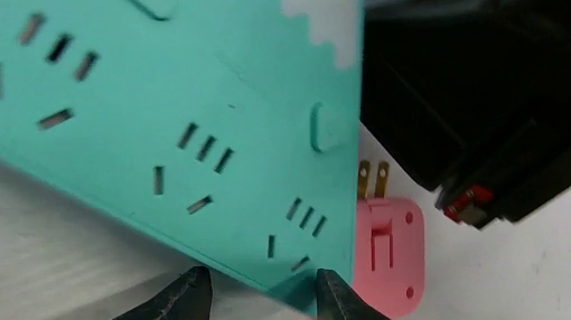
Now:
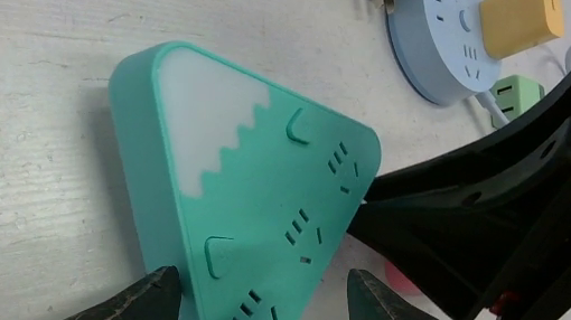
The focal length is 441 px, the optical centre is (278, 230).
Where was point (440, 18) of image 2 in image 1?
out of view
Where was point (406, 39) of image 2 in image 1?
out of view
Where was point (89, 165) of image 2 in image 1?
out of view
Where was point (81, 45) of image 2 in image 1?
out of view
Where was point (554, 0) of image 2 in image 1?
out of view
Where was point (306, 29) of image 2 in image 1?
out of view
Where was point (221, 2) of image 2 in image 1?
out of view
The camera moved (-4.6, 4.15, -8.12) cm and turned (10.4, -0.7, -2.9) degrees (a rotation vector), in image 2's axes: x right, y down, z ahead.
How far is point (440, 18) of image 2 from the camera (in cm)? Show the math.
Match in image 1: out of view, so can't triangulate
Estimated depth ≈ 27.8 cm
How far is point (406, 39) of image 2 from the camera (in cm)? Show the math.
Match in image 1: out of view, so can't triangulate
Estimated depth ≈ 28.2 cm
